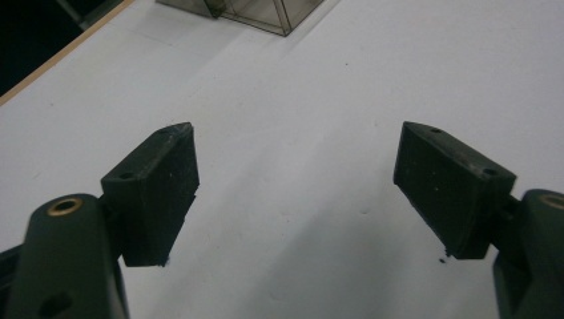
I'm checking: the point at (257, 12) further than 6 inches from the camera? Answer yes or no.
yes
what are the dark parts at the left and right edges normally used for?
Gripping and holding objects
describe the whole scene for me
Two dark gripper fingers reach in from the left and right edges over a pale, mostly empty surface. At the top there is part of a clear, smoky-looking object with straight edges, cut off by the frame. The surface has a tan edge at the upper left, with a dark area beyond it.
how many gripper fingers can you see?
There are two gripper fingers.
